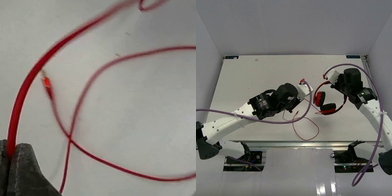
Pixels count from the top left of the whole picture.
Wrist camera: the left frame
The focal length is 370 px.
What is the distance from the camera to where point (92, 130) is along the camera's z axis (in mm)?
388

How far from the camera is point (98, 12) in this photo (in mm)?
392

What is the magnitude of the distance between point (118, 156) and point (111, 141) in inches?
0.65

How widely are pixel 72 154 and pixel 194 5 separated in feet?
0.63

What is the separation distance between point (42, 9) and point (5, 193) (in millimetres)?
332

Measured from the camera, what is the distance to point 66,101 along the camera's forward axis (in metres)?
0.39

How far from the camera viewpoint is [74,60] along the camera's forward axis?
0.39m

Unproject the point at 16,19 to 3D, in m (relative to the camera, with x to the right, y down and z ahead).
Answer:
(-0.090, -0.086, 0.397)

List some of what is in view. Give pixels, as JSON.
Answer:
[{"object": "red cable", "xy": [17, 107]}]

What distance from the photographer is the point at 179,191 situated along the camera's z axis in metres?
0.38

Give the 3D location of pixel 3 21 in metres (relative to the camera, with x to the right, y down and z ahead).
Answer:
(-0.105, -0.085, 0.398)

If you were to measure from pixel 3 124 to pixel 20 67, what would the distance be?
0.07 m

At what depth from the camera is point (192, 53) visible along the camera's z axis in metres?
0.39

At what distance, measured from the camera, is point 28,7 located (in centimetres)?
39.7

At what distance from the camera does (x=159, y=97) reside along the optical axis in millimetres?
386
